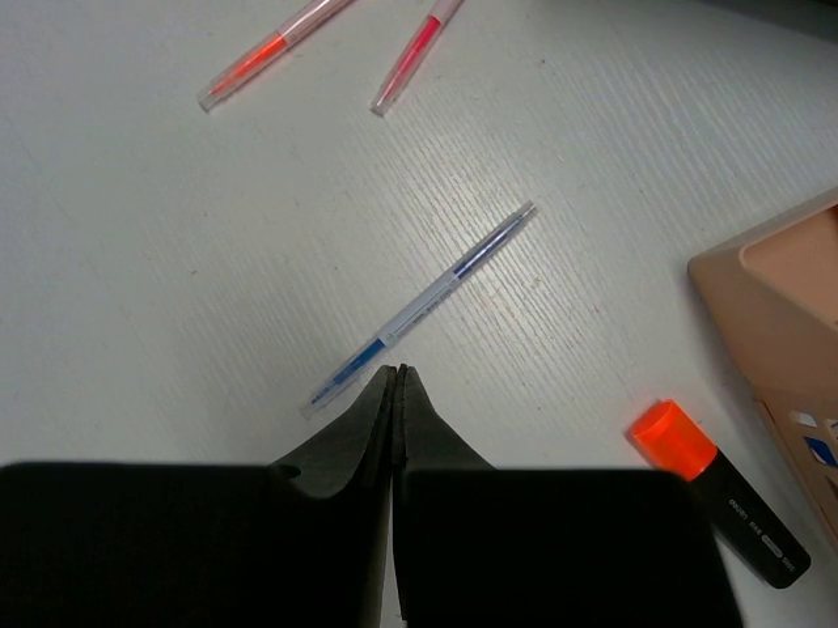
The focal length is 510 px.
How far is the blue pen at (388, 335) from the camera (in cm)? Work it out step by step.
Real size ≈ 15.3 cm
Endpoints: (305, 412), (532, 204)
Apparent size = √((532 - 305)² + (412 - 204)²) = 308 px
Distance from the camera = focal length · real size / apparent size = 510 · 15.3 / 308 = 25.3 cm
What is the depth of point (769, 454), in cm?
25.4
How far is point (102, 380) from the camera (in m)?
0.256
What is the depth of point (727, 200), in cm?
25.8
